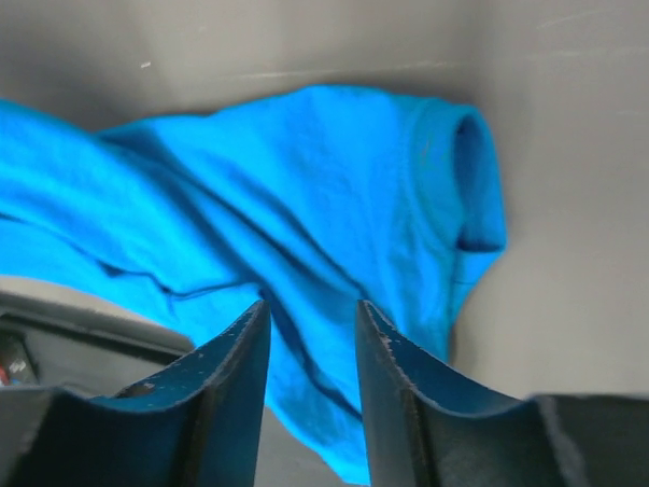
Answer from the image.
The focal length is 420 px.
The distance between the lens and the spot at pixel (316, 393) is 0.24 metres.
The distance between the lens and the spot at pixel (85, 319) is 0.40 metres.
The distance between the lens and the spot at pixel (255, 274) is 0.25 metres.
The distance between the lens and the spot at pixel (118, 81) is 0.26 metres.
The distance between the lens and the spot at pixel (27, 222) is 0.27 metres.
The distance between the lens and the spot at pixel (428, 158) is 0.18 metres.
